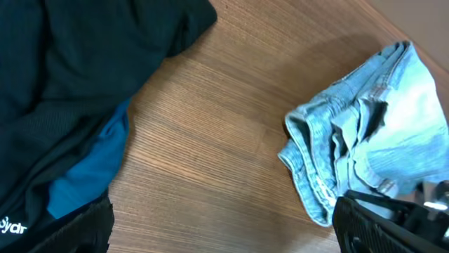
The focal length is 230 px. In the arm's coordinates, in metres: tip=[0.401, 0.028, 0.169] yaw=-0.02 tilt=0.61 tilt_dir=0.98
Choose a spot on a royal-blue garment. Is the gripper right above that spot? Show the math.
Royal-blue garment: pixel (80, 186)
Where the gripper would land: (169, 162)
Offset right in the picture ~ -0.084 m
Offset up in the picture ~ -0.017 m
Picture right, in the arm's axes = (cos(yaw), sin(yaw)) = (cos(-0.02), sin(-0.02)) = (1.000, -0.020)
Picture up, in the arm's axes = (-sin(yaw), cos(yaw)) = (0.020, 1.000)
Move = offset right * picture right + offset up * picture up = -0.084 * (1.000, -0.020) + (-0.017) * (0.020, 1.000) = (-0.084, -0.015) m
New position = tip + move = (0.401, 0.028) + (-0.084, -0.015) = (0.317, 0.013) m
Length of the move = sqrt((-0.084)**2 + (-0.015)**2) = 0.085 m
Lined up (within 0.02 m)? 0.085 >= 0.02, so no
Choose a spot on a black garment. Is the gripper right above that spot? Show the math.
Black garment: pixel (85, 48)
Where the gripper would land: (169, 162)
Offset right in the picture ~ -0.076 m
Offset up in the picture ~ 0.099 m
Picture right, in the arm's axes = (cos(yaw), sin(yaw)) = (cos(-0.02), sin(-0.02)) = (1.000, -0.020)
Picture up, in the arm's axes = (-sin(yaw), cos(yaw)) = (0.020, 1.000)
Move = offset right * picture right + offset up * picture up = -0.076 * (1.000, -0.020) + 0.099 * (0.020, 1.000) = (-0.074, 0.101) m
New position = tip + move = (0.401, 0.028) + (-0.074, 0.101) = (0.327, 0.129) m
Length of the move = sqrt((-0.074)**2 + 0.101**2) = 0.125 m
Lined up (within 0.02 m)? 0.125 >= 0.02, so no
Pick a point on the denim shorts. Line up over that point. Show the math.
Denim shorts: pixel (376, 98)
Where the gripper would land: (169, 162)
Offset right in the picture ~ 0.251 m
Offset up in the picture ~ 0.081 m
Picture right, in the arm's axes = (cos(yaw), sin(yaw)) = (cos(-0.02), sin(-0.02)) = (1.000, -0.020)
Picture up, in the arm's axes = (-sin(yaw), cos(yaw)) = (0.020, 1.000)
Move = offset right * picture right + offset up * picture up = 0.251 * (1.000, -0.020) + 0.081 * (0.020, 1.000) = (0.253, 0.076) m
New position = tip + move = (0.401, 0.028) + (0.253, 0.076) = (0.654, 0.104) m
Length of the move = sqrt(0.253**2 + 0.076**2) = 0.264 m
Lined up to begin with (within 0.02 m)? 0.264 >= 0.02, so no
